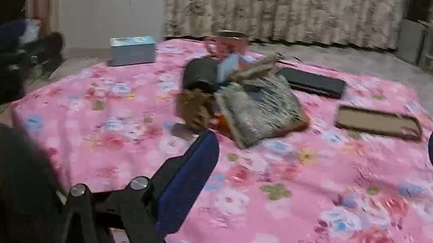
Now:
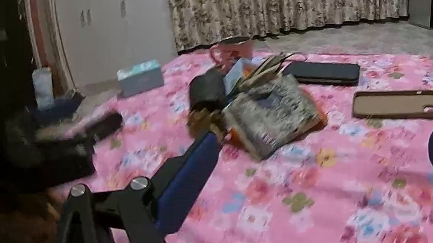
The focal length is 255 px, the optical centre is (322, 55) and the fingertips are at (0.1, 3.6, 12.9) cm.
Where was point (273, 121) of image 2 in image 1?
[261, 114]
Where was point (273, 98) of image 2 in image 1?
[263, 93]
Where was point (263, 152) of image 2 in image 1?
[247, 140]
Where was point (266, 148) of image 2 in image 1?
[251, 137]
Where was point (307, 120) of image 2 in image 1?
[293, 119]
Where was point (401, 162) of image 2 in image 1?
[376, 172]
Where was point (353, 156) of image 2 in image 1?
[333, 159]
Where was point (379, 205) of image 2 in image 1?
[352, 206]
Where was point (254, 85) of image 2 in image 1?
[247, 78]
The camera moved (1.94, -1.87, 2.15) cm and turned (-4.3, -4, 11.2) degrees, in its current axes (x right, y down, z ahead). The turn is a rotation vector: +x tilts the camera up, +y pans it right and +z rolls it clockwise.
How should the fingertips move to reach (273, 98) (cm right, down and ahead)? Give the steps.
In image 1: (263, 93)
Lens distortion: small
Without the rotation = (263, 93) rotated by (4.3, 4, -11.2) degrees = (288, 82)
Parallax in y = 82 − 98 = -16 px
Pixels from centre = 82 − 55 = 27 px
Depth = (focal length × move down − pixels from centre × move ahead) ÷ parallax = (255 × (-1.87) − 27 × 2.15) ÷ (-16) = (-476.85 − 58.05) ÷ (-16) = -534.9 ÷ (-16) = 33.4 cm
Right of the camera ≈ -6.6 cm
Down from the camera ≈ 5.7 cm
From the fingertips = (right, down, depth) − fingertips = (-6.6, 5.7, 33.4) − (0.1, 3.6, 12.9) = (-6.7, 2.1, 20.5) cm
Between the fingers? no
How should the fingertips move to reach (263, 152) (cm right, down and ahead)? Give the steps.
In image 1: (247, 140)
Lens distortion: small
Without the rotation = (247, 140) rotated by (4.3, 4, -11.2) degrees = (283, 129)
Parallax in y = 129 − 152 = -23 px
Pixels from centre = 129 − 55 = 74 px
Depth = (focal length × move down − pixels from centre × move ahead) ÷ parallax = (255 × (-1.87) − 74 × 2.15) ÷ (-23) = (-476.85 − 159.1) ÷ (-23) = -635.95 ÷ (-23) = 27.7 cm
Right of the camera ≈ -6.9 cm
Down from the camera ≈ 11.3 cm
From the fingertips = (right, down, depth) − fingertips = (-6.9, 11.3, 27.7) − (0.1, 3.6, 12.9) = (-7.0, 7.7, 14.8) cm
Between the fingers? no
